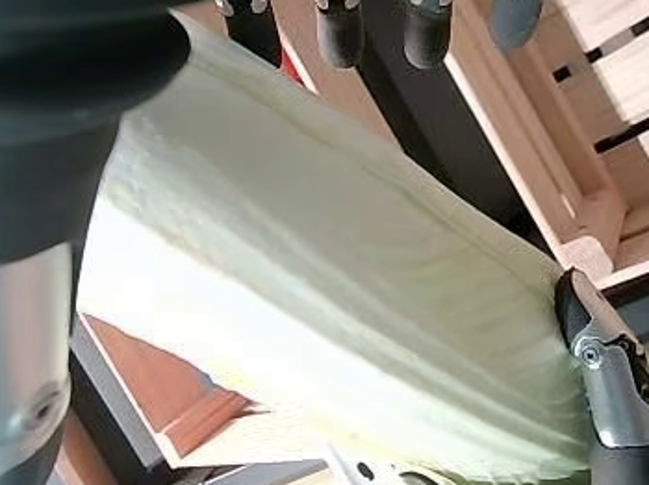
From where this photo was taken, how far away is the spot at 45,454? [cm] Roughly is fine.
10 cm.
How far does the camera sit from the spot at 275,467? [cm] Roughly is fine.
63 cm.
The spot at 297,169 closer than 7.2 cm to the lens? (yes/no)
No.
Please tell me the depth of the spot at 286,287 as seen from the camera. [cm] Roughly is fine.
16 cm.
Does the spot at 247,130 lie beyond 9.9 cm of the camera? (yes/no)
Yes.
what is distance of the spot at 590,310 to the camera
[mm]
192 mm.
